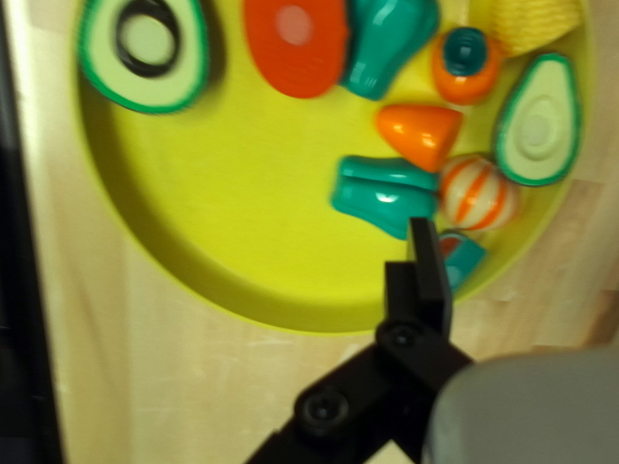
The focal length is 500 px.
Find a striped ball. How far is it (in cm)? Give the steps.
Pixel: (479, 191)
Edges: (440, 192), (520, 192)
Size in pixels = 520 − 440 = 80 px
True size ≈ 4.4 cm
Distance = focal length × true size / size in pixels = 500 × 4.4 / 80 = 27.5 cm
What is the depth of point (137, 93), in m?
0.210
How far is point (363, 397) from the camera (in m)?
0.095
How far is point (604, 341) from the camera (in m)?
0.396
